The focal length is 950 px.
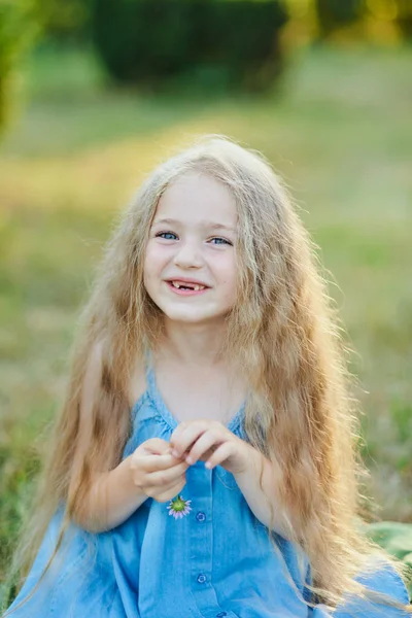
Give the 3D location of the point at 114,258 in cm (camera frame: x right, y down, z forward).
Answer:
(-22, -12, 227)

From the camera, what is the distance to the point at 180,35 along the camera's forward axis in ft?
40.5

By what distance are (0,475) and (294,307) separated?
1.20 meters

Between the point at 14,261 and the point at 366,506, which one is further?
the point at 14,261

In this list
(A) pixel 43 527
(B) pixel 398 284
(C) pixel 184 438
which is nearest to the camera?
(C) pixel 184 438

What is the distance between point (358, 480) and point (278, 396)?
0.97m

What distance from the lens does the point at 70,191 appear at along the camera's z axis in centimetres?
782

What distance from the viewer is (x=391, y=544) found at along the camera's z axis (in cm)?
253

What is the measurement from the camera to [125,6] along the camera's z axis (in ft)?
40.0

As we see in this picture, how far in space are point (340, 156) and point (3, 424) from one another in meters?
7.05

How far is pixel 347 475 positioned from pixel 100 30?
11.4 meters

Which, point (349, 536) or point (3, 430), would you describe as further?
point (3, 430)

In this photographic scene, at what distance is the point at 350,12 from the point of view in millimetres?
18328

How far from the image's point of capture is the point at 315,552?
7.09ft

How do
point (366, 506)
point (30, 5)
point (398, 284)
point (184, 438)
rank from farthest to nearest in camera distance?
point (30, 5) → point (398, 284) → point (366, 506) → point (184, 438)

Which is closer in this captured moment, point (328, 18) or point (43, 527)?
point (43, 527)

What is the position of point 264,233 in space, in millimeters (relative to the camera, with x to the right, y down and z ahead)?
(129, -168, 2098)

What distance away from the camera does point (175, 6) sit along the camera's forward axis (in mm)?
12133

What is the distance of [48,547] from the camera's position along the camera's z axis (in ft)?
7.41

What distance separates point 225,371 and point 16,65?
15.8 ft

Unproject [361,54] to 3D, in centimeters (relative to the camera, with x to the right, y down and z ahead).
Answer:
(287, -472, 1752)

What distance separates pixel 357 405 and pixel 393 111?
928 centimetres

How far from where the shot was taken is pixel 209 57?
41.7ft
